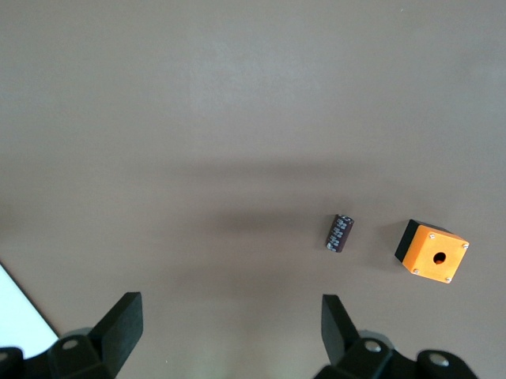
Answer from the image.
left or right of the jaws: the orange box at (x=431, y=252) Answer: right
Question for the scene: gripper goes 100 millimetres ahead in its facing direction — is the orange box still beyond it? Answer: Yes
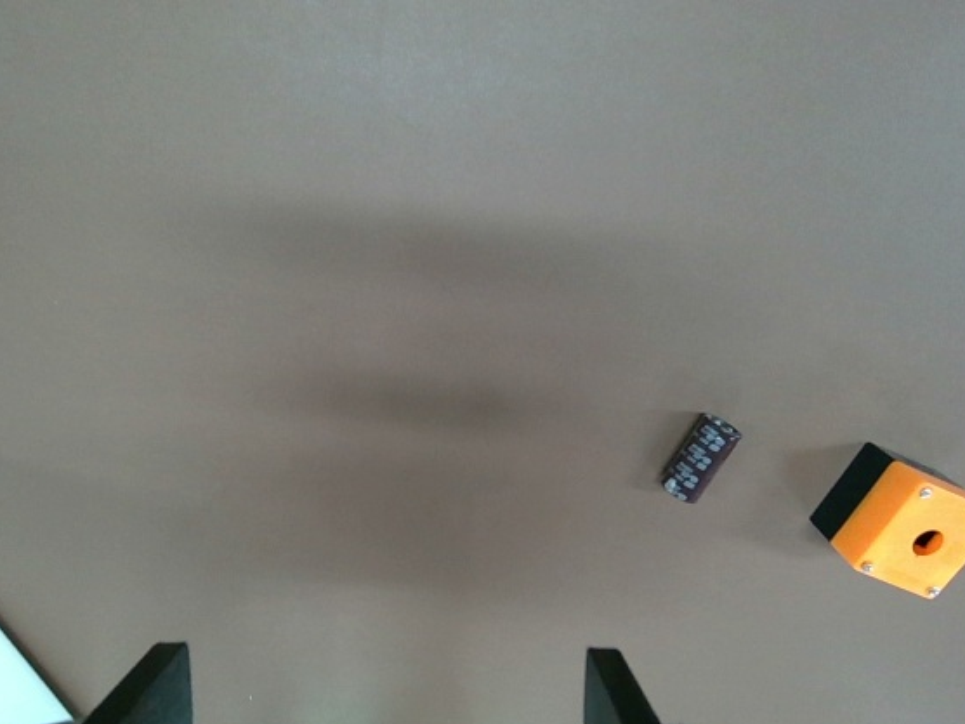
left or right of the jaws: the orange box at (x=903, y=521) Answer: right
Question for the scene: gripper goes 580 millimetres ahead in its facing direction — is the orange box still beyond it? Answer: No
